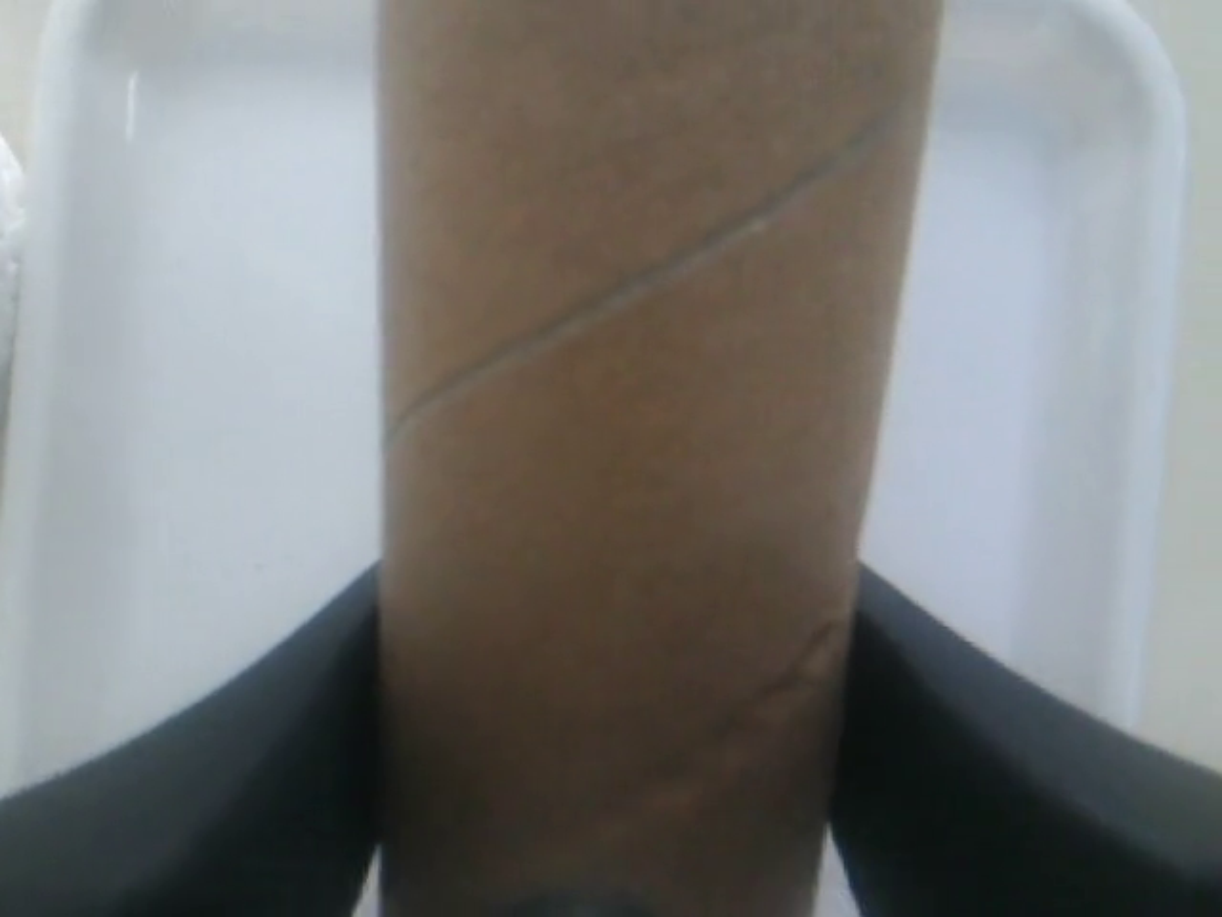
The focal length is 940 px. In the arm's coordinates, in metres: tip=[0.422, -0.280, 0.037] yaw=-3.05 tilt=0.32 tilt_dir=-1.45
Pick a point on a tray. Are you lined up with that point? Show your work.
Tray: at (188, 495)
Where the gripper would land: (620, 666)
Error right in the picture ≈ -0.078 m
Error up in the picture ≈ 0.015 m
Picture right, in the arm's axes = (cos(yaw), sin(yaw)) = (cos(-3.05), sin(-3.05)) = (-0.996, -0.091)
Picture up, in the arm's axes = (-sin(yaw), cos(yaw)) = (0.091, -0.996)
Move = error right × picture right + error up × picture up = -0.078 × (-0.996, -0.091) + 0.015 × (0.091, -0.996) = (0.079, -0.008) m
New position = tip + move = (0.422, -0.280) + (0.079, -0.008) = (0.501, -0.288) m
Length of the move = √(0.079² + (-0.008)²) = 0.079 m
Lined up (within 0.02 m)? 0.079 ≥ 0.02, so no
